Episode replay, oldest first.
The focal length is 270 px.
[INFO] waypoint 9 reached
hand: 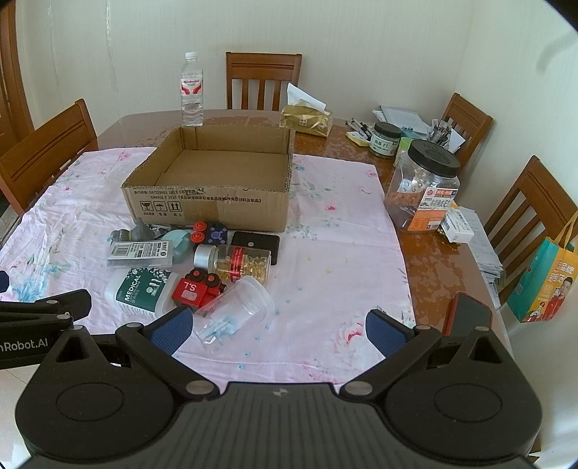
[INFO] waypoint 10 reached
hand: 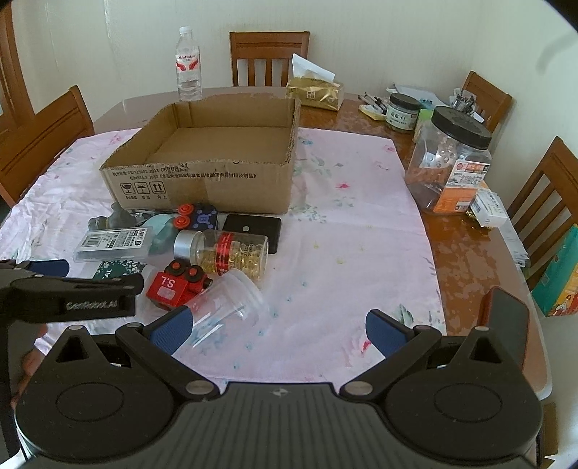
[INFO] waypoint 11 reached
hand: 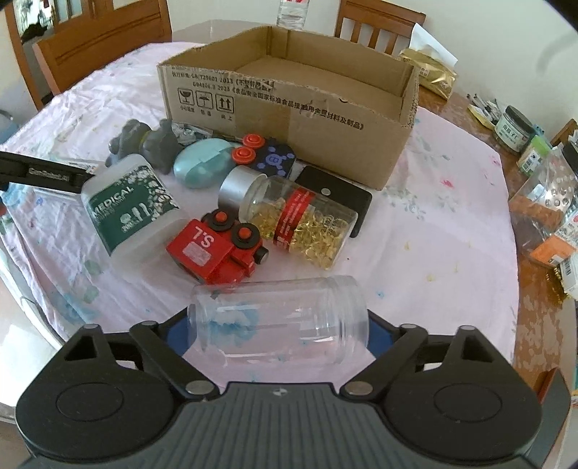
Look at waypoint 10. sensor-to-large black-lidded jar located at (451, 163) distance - 0.289 m
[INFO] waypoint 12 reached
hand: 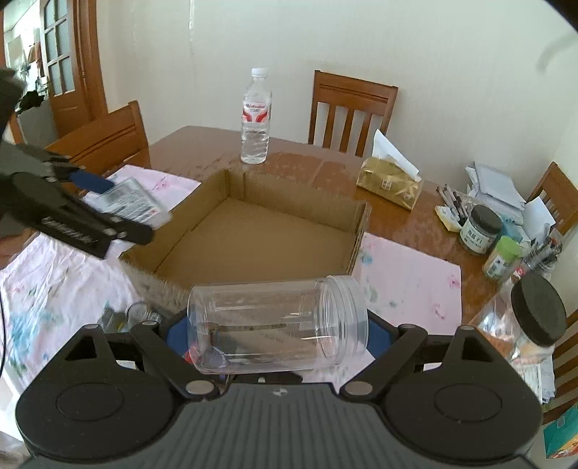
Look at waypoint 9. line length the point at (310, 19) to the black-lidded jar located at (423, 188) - 1.206 m
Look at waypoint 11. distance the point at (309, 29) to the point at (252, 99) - 1.239 m
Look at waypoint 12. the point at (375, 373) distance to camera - 0.062 m
